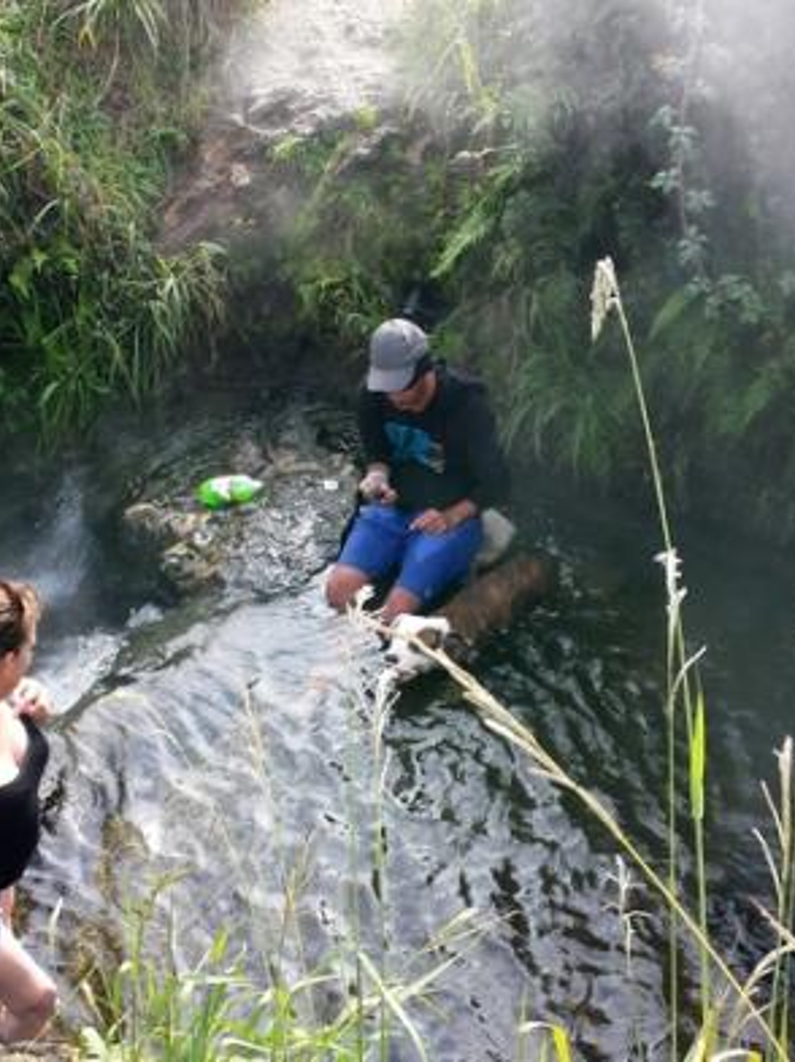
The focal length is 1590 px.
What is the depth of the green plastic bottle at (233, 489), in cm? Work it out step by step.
Edges: (194, 497), (264, 485)
True size ≈ 35.3 cm
Size in the image = √((264 - 194)² + (497 - 485)²) = 71 px
Depth = focal length · true size / size in the image = 1590 · 35.3 / 71 = 790.5 cm
